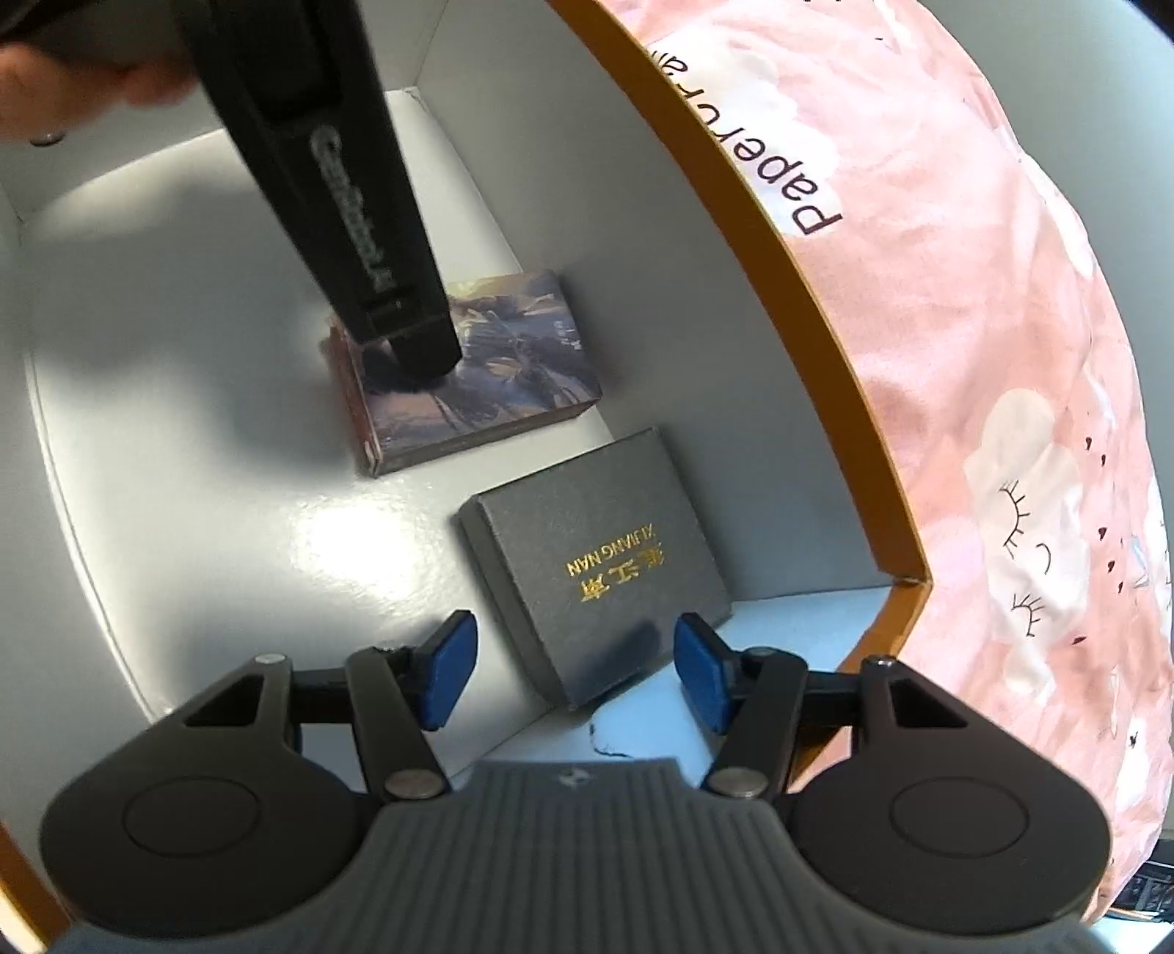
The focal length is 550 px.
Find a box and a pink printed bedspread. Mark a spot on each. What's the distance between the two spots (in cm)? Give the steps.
Box: pixel (593, 555), depth ≈ 17.8 cm
Pink printed bedspread: pixel (955, 276), depth ≈ 21.6 cm
Offset across the image ≈ 23.0 cm
Depth offset = 21.6 − 17.8 = 3.8 cm
Total distance = √(offset across the image² + depth offset²) = √(23.0² + 3.8²) = 23.3 cm
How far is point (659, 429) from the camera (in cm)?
20.3
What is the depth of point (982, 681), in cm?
24.9
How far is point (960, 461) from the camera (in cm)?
25.8
